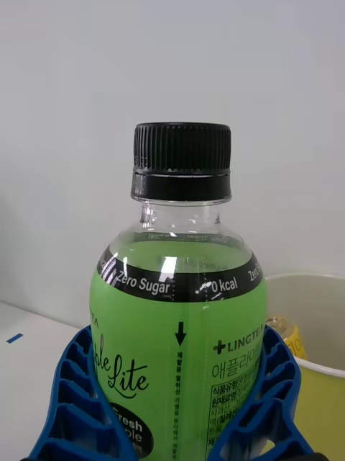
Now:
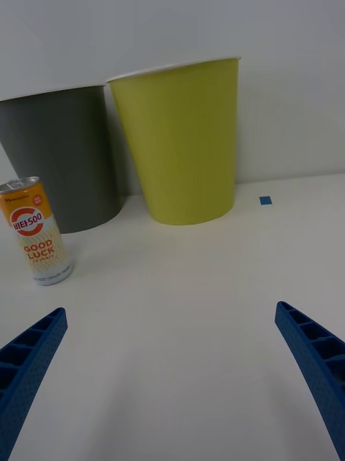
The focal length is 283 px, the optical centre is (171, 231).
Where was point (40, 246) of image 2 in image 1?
out of view
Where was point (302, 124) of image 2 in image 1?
out of view
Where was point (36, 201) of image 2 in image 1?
out of view
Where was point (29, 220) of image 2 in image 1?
out of view
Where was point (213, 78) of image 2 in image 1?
out of view
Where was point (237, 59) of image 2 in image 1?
out of view
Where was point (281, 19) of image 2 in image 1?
out of view
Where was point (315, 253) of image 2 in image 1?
out of view
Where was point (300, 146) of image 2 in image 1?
out of view
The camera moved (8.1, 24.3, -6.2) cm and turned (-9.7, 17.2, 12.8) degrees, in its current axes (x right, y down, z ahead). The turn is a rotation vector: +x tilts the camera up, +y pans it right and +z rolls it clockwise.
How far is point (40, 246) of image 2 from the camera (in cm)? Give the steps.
Same point in image 1: out of view, so can't triangulate
Depth ≈ 34.5 cm
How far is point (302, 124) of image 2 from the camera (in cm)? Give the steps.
Same point in image 1: out of view, so can't triangulate
Depth ≈ 53.7 cm
